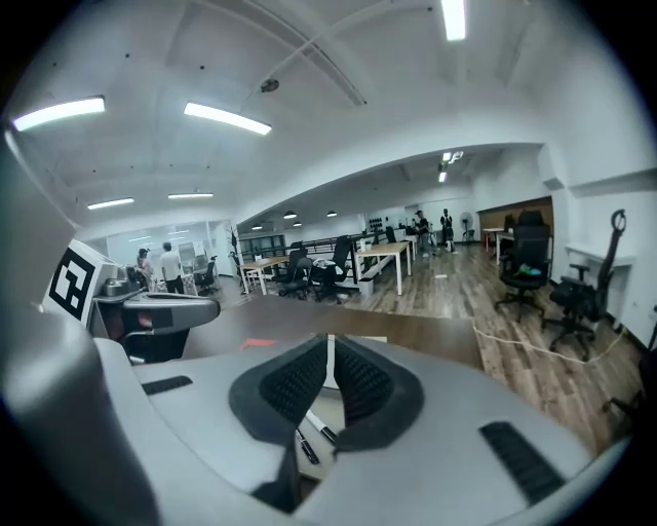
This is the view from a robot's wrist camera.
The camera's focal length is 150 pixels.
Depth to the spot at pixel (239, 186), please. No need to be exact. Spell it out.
fourteen feet

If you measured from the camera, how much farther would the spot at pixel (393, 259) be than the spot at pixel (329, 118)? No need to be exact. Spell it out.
eight feet

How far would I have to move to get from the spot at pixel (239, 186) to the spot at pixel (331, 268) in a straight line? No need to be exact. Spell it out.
fourteen feet

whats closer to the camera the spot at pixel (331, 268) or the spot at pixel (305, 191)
the spot at pixel (331, 268)

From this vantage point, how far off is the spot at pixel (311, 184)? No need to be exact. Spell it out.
nine feet

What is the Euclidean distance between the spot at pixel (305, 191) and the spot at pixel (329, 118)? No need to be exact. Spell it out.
five feet

